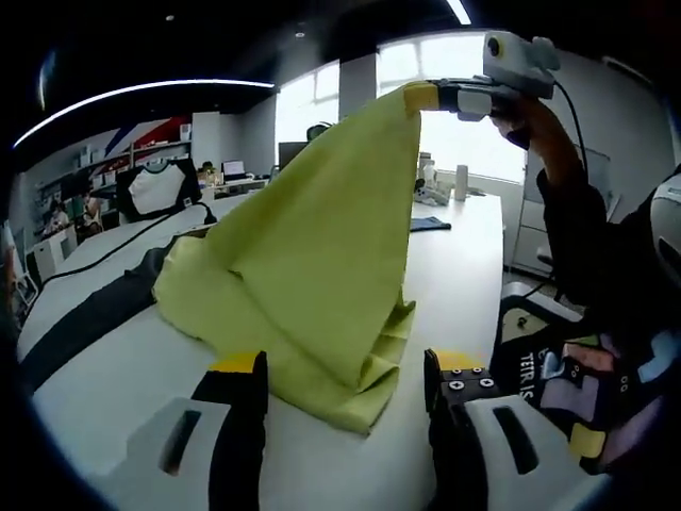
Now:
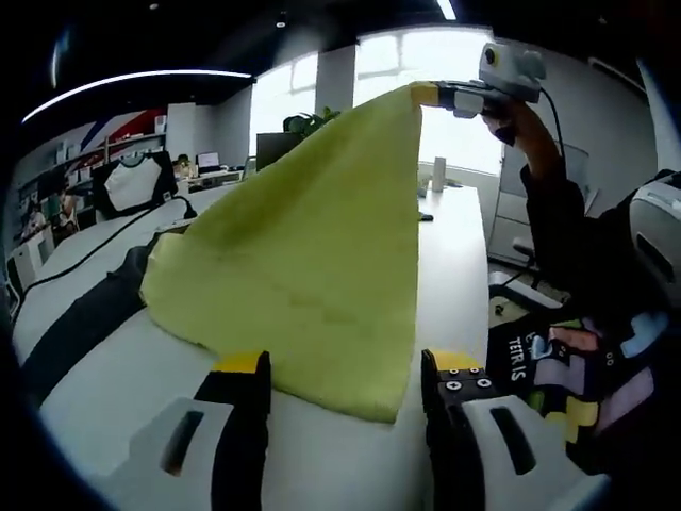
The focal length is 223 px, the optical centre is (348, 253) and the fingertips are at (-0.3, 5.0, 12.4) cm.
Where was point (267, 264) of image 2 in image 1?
[271, 269]
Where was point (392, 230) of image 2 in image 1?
[384, 237]
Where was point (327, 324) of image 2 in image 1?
[321, 330]
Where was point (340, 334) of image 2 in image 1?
[333, 341]
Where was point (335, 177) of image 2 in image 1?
[337, 184]
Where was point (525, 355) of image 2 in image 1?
[535, 373]
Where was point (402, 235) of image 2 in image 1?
[393, 242]
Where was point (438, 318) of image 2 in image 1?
[455, 326]
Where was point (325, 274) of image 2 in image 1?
[324, 280]
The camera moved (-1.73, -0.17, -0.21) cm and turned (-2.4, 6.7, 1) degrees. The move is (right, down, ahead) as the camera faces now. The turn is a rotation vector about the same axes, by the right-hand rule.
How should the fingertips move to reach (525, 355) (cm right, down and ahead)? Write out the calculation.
Match in image 1: (535, 373)
Lens distortion: too large to triangulate
Depth by eye ~ 14.6 cm
Right of the camera ~ 16.8 cm
Down from the camera ~ 9.7 cm
Offset = (right, down, depth) - fingertips = (16.8, 9.7, 14.6) - (-0.3, 5.0, 12.4) = (17.1, 4.7, 2.2) cm
Would closing now pinch that exact spot? no
